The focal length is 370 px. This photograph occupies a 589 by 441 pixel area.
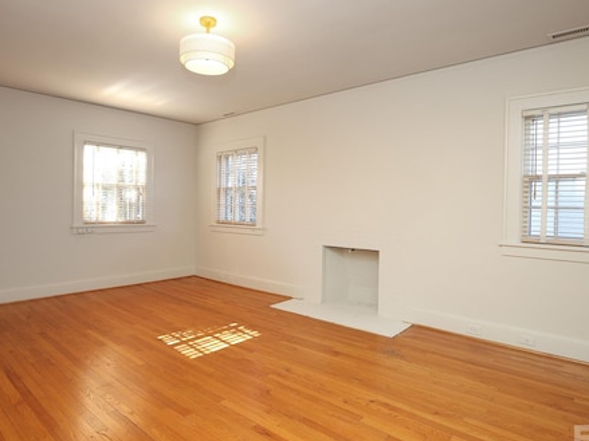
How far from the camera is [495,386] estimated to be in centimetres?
286

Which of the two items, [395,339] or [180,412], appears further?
[395,339]

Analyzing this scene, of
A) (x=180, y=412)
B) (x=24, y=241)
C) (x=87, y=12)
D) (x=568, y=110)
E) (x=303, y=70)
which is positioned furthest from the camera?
(x=24, y=241)

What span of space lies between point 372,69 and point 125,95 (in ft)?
11.1

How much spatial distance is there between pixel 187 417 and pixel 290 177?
3716mm

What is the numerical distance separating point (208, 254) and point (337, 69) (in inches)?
159

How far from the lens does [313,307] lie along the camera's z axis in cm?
488

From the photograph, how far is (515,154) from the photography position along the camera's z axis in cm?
361

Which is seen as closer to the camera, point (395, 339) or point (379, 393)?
point (379, 393)

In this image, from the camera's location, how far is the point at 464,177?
3910 mm

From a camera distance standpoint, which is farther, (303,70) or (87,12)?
(303,70)

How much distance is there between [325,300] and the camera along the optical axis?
5158mm

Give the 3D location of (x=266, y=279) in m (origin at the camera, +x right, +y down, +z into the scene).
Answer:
(-0.45, 0.93, 5.77)

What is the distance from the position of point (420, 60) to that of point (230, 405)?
3.68 meters

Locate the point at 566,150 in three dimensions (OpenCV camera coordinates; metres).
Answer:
(2.46, -0.63, 3.41)

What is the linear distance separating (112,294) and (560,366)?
544cm

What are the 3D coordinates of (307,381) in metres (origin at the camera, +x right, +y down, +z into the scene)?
(0.10, 1.25, 2.86)

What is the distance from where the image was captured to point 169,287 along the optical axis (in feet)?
19.5

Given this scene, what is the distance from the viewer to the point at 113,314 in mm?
4423

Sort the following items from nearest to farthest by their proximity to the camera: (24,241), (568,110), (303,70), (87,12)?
(87,12) → (568,110) → (303,70) → (24,241)

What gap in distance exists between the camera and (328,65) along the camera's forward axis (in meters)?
3.98

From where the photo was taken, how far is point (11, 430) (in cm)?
212

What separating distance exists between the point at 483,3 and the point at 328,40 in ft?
4.15
